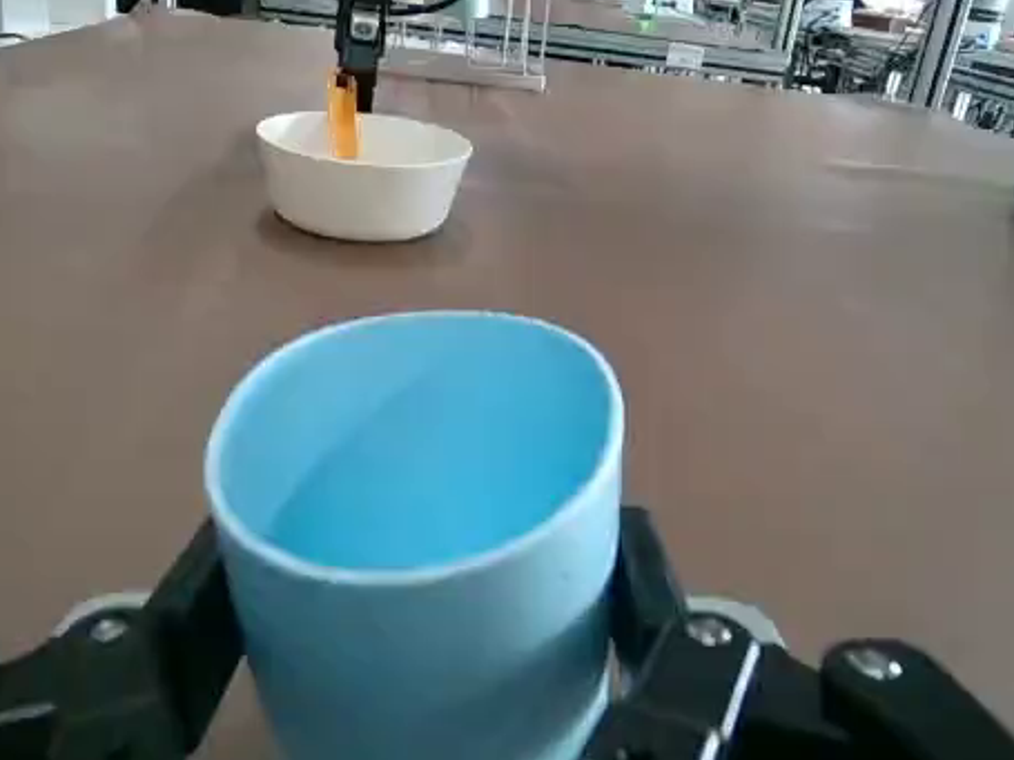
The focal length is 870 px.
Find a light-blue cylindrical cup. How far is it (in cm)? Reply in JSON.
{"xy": [417, 469], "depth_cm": 16.1}
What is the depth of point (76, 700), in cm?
8.8
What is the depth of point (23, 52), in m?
0.855
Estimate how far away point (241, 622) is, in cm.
11.7
